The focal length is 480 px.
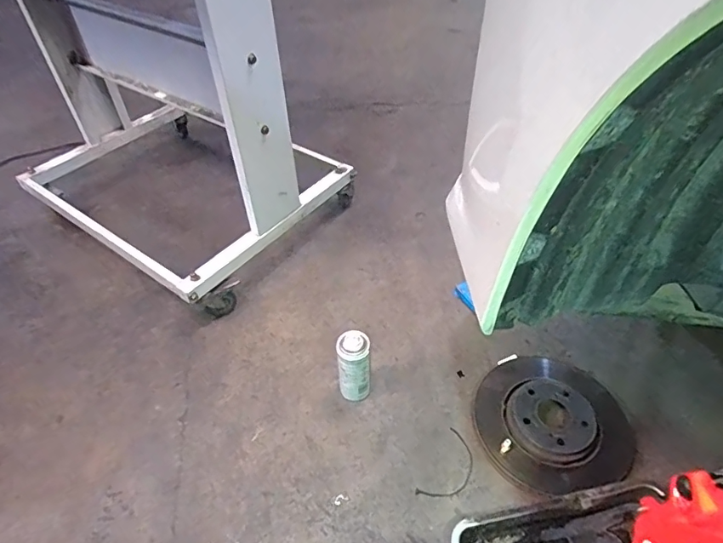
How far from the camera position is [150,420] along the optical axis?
3.163 feet

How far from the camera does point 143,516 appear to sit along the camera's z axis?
0.835 meters

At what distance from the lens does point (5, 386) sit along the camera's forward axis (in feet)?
3.420

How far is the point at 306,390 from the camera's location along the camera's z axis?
1010 mm

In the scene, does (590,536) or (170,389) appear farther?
(170,389)

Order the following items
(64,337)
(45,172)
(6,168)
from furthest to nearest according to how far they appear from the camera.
(6,168), (45,172), (64,337)

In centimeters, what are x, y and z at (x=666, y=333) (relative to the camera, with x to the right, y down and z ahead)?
(68.3, 13.8, 106.4)

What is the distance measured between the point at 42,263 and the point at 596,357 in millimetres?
1435

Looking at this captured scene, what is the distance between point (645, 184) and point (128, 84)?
4.175 feet

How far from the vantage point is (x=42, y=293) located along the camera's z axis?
1.218m

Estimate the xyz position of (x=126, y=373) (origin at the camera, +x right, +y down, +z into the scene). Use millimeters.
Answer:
(-526, 227, 1062)

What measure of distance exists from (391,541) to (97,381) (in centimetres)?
71.4

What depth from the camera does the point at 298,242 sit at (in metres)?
1.342

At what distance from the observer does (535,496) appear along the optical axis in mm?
835

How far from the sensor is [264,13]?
900 millimetres

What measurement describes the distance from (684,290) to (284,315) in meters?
0.821

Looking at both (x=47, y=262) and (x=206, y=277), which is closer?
(x=206, y=277)

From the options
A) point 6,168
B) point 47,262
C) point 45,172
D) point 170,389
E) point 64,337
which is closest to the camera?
point 170,389

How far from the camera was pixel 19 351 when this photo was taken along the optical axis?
1.122 metres

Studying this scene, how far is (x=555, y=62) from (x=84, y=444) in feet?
3.482

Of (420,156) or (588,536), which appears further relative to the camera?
(420,156)

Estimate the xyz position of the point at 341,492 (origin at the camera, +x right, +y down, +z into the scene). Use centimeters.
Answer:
(-3.6, 39.9, 85.8)

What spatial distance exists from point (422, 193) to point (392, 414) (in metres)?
0.761
